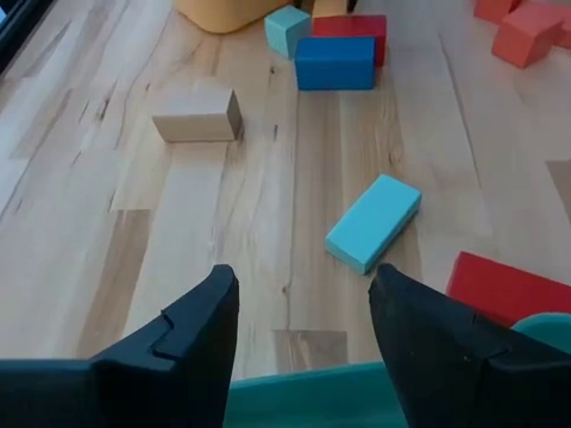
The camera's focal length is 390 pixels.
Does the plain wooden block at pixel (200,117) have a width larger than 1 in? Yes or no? yes
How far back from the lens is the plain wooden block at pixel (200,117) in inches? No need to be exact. 11 in from the camera.
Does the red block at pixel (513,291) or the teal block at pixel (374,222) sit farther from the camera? The teal block, it's more distant.
